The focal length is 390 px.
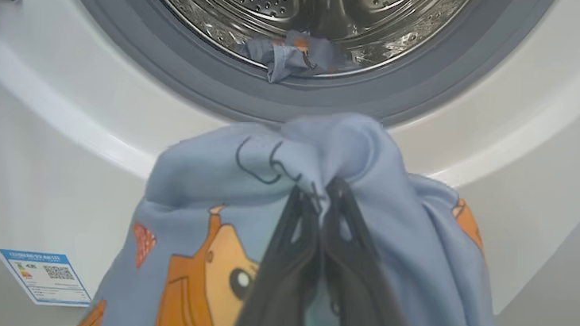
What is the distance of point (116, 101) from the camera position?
0.970 feet

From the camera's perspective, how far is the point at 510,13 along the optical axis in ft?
0.773

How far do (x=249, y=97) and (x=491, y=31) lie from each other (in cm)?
18.2

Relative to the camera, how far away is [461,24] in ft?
0.895

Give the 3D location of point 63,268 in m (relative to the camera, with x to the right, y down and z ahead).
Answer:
(-0.226, 0.105, 0.420)

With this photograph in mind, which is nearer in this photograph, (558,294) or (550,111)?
(550,111)

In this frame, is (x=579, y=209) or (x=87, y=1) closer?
(x=87, y=1)

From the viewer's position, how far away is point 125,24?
10.03 inches

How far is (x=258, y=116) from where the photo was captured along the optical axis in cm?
30.6

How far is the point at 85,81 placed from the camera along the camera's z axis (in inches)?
11.15

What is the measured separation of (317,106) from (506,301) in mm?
375

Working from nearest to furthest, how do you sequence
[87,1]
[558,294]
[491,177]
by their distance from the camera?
[87,1] → [491,177] → [558,294]

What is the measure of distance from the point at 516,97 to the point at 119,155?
1.026ft

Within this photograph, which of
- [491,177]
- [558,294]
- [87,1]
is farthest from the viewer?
[558,294]

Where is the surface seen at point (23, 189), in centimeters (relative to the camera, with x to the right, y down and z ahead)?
(-21.6, 2.1, 33.6)

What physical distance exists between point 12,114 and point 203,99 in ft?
0.427

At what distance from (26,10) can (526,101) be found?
0.356m

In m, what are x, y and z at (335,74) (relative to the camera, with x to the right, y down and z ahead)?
(0.040, -0.077, 0.332)

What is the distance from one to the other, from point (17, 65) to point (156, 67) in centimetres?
9.1

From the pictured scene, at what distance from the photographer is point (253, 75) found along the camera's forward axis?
0.323 metres

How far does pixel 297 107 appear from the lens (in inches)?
11.91

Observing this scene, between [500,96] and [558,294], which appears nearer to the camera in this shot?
[500,96]

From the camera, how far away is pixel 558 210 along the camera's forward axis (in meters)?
0.346
